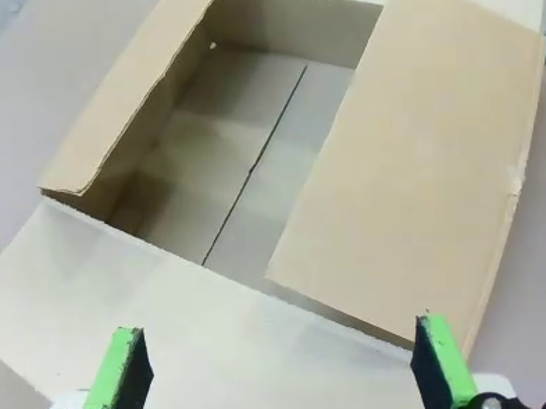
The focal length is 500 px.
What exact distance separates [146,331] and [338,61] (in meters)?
0.319

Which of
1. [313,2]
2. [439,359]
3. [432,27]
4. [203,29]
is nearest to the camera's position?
[439,359]

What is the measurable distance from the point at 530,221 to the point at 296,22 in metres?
0.277

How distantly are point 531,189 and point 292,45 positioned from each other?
0.884 feet

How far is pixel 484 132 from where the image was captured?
29.8cm

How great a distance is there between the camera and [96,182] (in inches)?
17.97

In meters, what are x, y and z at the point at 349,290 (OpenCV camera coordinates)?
(0.042, 0.047, 0.271)

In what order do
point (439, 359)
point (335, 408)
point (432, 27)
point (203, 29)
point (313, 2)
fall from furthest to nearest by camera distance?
point (203, 29), point (313, 2), point (432, 27), point (335, 408), point (439, 359)

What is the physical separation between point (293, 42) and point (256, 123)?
0.092 m

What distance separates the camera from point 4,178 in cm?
56.7

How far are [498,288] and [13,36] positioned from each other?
0.756m

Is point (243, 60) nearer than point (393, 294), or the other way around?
point (393, 294)

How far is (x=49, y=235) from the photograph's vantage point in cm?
37.8

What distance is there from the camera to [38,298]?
0.343 meters

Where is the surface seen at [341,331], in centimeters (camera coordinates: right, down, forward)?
(4.0, 7.5, 29.0)

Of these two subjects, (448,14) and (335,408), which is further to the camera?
(448,14)

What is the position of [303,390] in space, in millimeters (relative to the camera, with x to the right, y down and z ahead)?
(18, 106, 274)

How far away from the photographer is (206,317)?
31.2cm

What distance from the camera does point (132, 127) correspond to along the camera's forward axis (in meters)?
0.477

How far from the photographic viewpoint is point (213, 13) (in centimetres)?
49.5

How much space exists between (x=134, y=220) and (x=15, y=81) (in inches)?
13.50

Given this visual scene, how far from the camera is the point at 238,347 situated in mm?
297

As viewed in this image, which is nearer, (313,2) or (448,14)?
(448,14)
